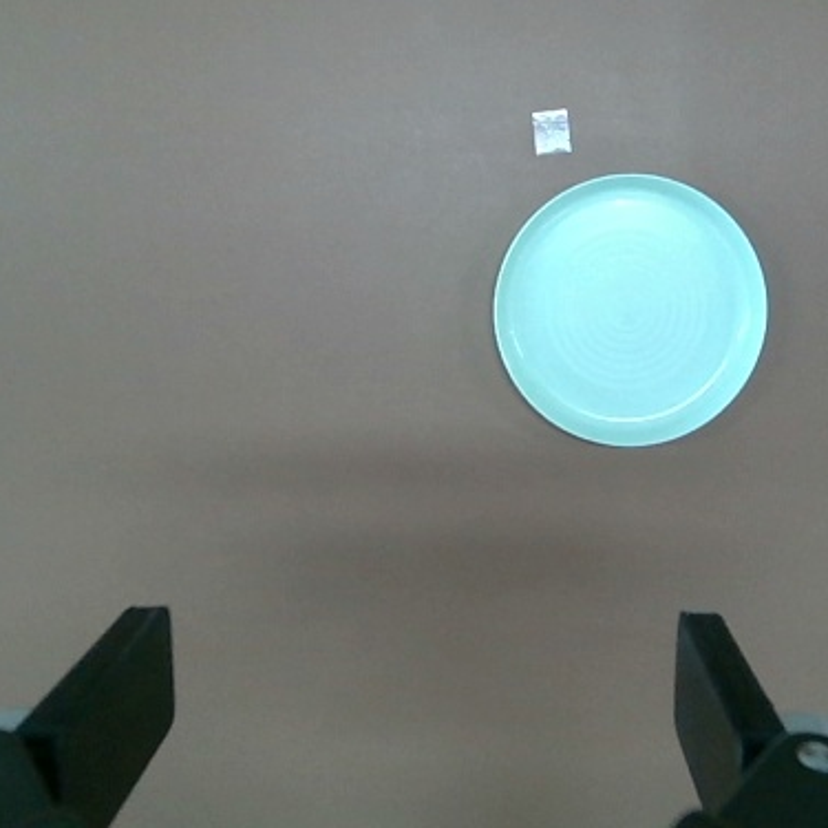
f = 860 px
1. What's the distance between the small pale scrap near column 550, row 122 and the plate near column 630, row 292 in centimeters? Format: JSON
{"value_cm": 12.8}
2. Would the plate go between two walls 30 cm apart? Format: JSON
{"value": true}
